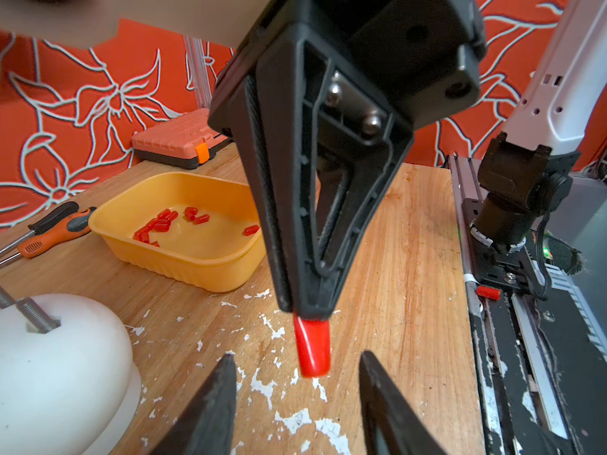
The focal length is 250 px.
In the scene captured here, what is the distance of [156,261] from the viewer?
0.32m

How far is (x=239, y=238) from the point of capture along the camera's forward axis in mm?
403

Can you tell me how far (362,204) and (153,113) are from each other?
76.7 centimetres

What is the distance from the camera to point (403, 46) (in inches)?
3.23

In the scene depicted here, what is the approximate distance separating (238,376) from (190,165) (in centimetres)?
47.2

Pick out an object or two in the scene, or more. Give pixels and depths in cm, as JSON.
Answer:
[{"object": "red sleeve", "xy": [313, 345], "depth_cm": 8.5}, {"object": "screws", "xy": [32, 313], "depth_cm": 15.8}, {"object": "black rail", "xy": [556, 374], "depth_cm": 26.0}, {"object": "yellow tray", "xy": [178, 268], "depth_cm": 30.6}]

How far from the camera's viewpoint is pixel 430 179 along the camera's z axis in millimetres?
553

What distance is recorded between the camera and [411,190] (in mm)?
521

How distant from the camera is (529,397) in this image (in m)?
0.24

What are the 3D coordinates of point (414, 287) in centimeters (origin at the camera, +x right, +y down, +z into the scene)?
(14.2, 7.2, 33.7)

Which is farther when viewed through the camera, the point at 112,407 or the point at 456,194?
the point at 456,194

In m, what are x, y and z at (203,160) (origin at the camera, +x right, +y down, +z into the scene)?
(-0.240, -0.151, 0.600)

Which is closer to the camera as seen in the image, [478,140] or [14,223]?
[14,223]

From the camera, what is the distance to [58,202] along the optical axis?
506 millimetres

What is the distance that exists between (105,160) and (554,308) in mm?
838

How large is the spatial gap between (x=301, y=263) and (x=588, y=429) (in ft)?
1.04

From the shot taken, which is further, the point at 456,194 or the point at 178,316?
the point at 456,194

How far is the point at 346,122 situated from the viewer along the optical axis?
96 mm
